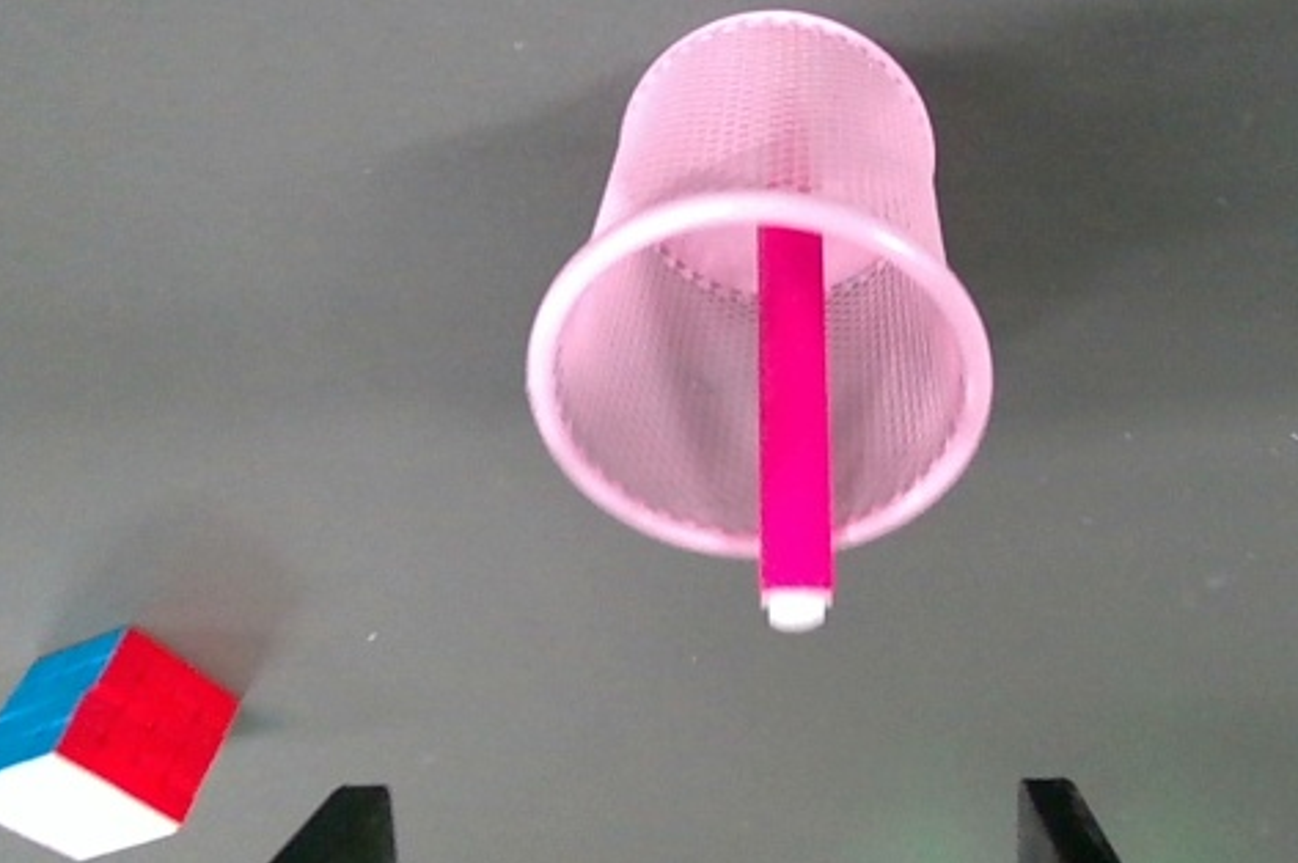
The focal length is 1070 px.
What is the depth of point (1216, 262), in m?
0.29
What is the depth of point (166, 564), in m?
0.40
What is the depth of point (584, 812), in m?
0.51
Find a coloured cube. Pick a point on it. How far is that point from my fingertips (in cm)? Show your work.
Where the fingertips would meet: pixel (711, 851), depth ≈ 16.4 cm
Coloured cube: pixel (94, 759), depth ≈ 39.2 cm
Ahead = object depth − fingertip depth = 39.2 − 16.4 = 22.8 cm
Right of the fingertips ≈ -24.4 cm
Down from the fingertips ≈ 5.3 cm
Straight-line distance = √(ahead² + right² + down²) = √(22.8² + (-24.4)² + 5.3²) = 33.8 cm
